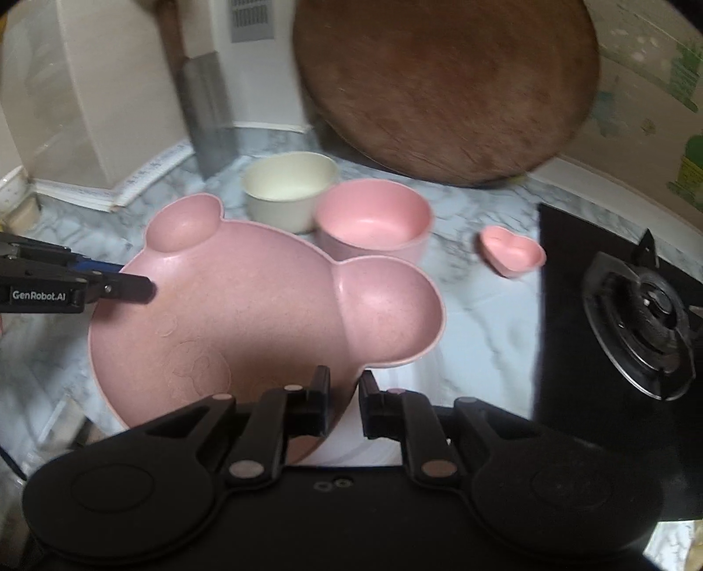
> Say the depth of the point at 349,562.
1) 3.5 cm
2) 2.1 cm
1
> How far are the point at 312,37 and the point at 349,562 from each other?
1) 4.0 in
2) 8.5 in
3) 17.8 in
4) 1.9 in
3
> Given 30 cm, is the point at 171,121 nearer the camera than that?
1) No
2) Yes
1
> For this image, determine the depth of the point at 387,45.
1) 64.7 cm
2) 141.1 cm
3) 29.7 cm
3
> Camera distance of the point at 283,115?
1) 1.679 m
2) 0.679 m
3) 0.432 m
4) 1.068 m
3
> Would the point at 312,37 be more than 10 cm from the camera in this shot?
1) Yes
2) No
1
